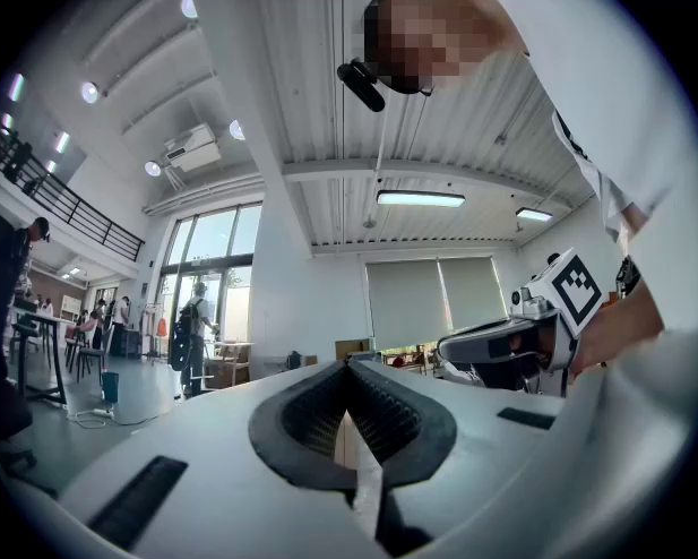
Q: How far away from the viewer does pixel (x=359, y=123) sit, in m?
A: approx. 1.42 m
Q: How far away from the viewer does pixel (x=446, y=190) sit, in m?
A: approx. 2.39 m
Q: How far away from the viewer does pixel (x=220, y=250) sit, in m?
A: approx. 4.15 m
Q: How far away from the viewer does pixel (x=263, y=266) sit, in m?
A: approx. 3.66 m
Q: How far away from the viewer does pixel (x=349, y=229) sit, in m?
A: approx. 3.32 m
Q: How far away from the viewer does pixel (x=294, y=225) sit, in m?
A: approx. 2.57 m
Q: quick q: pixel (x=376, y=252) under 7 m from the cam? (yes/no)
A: yes
